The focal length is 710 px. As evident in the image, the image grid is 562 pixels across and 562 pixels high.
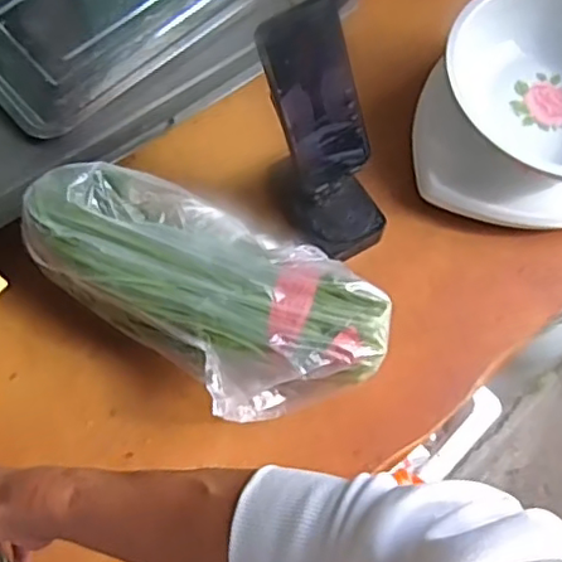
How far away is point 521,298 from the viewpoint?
0.743 meters

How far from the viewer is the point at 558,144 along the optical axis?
77.7 cm

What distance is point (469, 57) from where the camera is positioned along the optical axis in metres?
0.737

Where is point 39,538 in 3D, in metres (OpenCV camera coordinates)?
(-0.158, 0.168, 0.454)

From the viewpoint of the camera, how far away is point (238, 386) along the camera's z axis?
0.655 m

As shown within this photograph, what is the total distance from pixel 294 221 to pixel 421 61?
255 mm

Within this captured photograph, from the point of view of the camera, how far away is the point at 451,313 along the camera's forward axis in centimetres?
72.7

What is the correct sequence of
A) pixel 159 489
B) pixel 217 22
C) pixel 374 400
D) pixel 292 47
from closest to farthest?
1. pixel 159 489
2. pixel 292 47
3. pixel 374 400
4. pixel 217 22

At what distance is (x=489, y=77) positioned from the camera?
769 millimetres

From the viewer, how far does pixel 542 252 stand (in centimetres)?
76.2

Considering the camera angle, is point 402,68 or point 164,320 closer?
point 164,320

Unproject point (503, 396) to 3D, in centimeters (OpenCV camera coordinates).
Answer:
(45.7, 23.9, 151.9)

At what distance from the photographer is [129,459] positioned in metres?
0.662

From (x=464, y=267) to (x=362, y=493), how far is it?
0.422m

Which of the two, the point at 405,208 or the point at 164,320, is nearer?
the point at 164,320

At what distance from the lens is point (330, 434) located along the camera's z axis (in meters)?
0.679

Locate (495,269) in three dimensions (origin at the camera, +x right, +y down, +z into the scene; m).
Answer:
(0.219, -0.012, 0.750)

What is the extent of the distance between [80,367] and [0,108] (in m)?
0.321

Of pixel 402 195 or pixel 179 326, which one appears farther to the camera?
pixel 402 195

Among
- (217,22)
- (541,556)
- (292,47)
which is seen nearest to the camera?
(541,556)

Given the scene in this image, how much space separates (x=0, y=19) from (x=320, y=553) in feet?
2.448

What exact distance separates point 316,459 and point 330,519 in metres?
0.317

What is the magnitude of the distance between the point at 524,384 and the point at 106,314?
1114 millimetres
